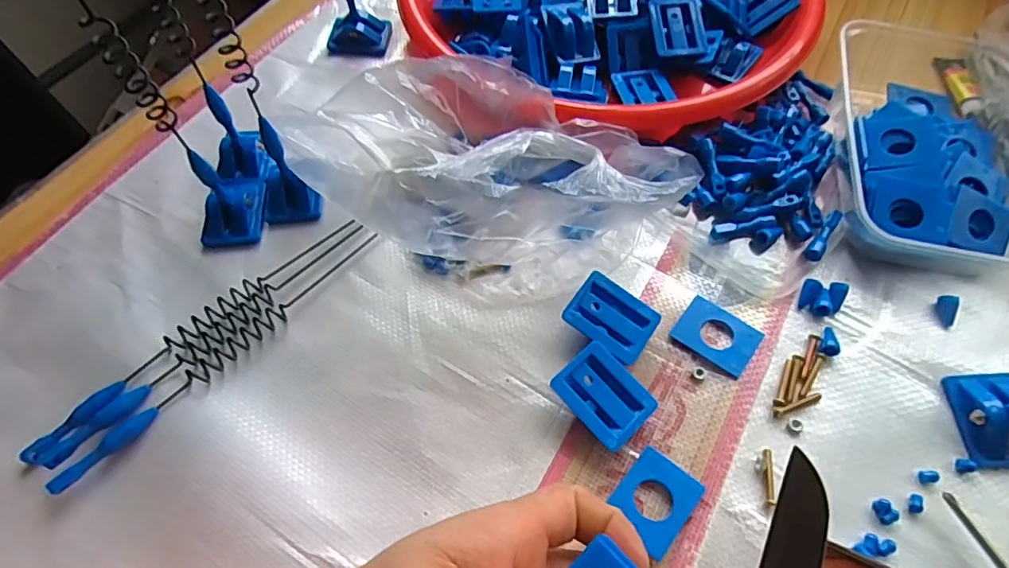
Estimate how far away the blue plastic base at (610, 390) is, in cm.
27.0
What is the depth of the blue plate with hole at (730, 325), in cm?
29.1
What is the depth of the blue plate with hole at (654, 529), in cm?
25.0
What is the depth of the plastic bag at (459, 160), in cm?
31.1
